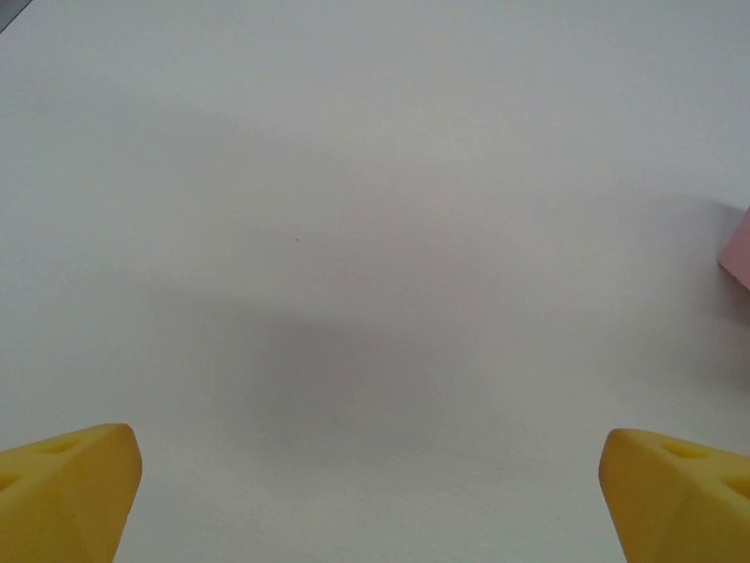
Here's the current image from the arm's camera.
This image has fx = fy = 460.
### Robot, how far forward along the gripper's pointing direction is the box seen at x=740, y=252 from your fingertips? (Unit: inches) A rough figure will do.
7 inches

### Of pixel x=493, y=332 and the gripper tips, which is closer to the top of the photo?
Pixel x=493, y=332

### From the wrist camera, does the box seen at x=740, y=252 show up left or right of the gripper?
Right

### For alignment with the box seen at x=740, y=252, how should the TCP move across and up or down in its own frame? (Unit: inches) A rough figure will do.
Right: 8 inches and down: 1 inch

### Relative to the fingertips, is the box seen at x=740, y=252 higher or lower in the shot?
Higher

